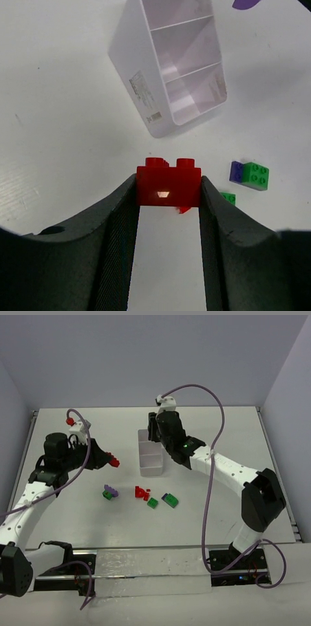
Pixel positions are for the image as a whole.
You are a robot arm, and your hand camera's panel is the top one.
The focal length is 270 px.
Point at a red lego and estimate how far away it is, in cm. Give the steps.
Pixel: (168, 185)
Edges: (136, 181), (200, 183)
Span in the image = √((200 − 136)² + (183 − 181)²) = 64 px
Physical span ≈ 3.1 cm
Depth = focal length × physical span / span in the image = 270 × 3.1 / 64 = 13.1 cm
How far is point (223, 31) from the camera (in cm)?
48.0
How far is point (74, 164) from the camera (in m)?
0.32
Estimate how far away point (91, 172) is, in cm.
32.6
